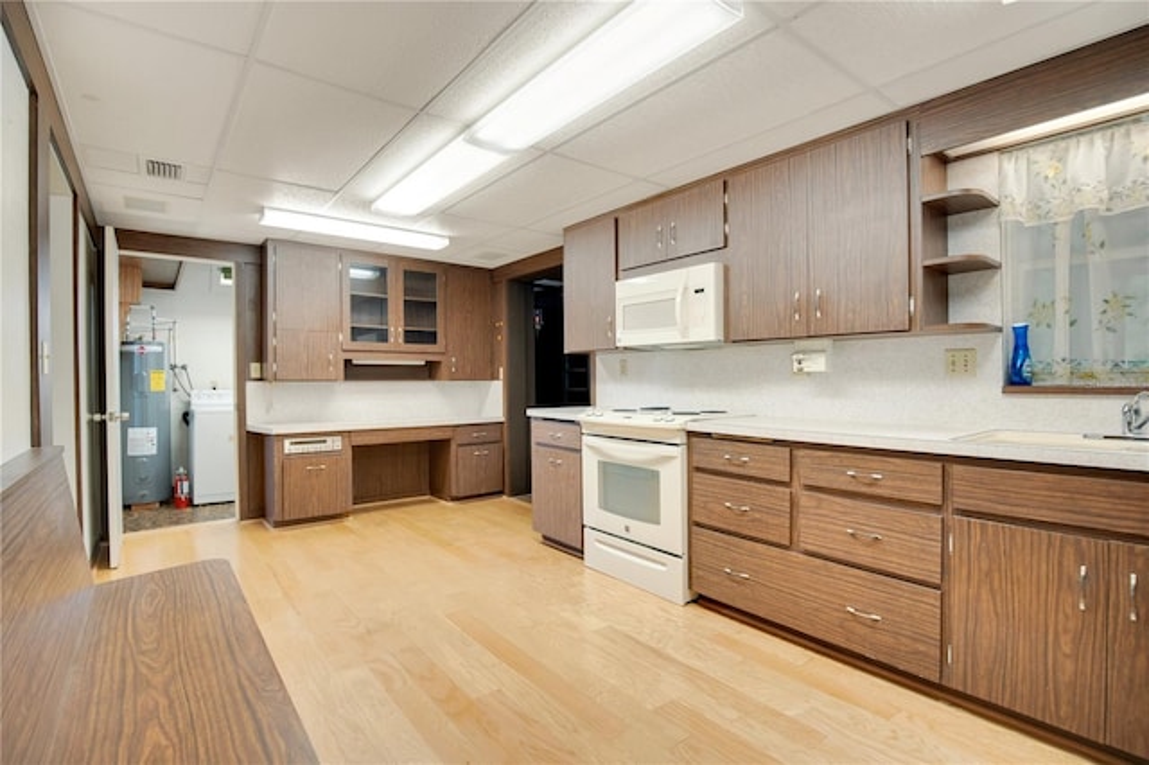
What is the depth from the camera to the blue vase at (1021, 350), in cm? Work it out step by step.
Opposite edges: (1020, 322), (1020, 386)
Physical span parallel to the image plane ≈ 25.3 cm
Span in the image = 386 − 322 = 64 px
Focal length ≈ 570 px
Distance from the camera = focal length × physical span ÷ span in the image = 570 × 25.3 ÷ 64 = 225.3 cm
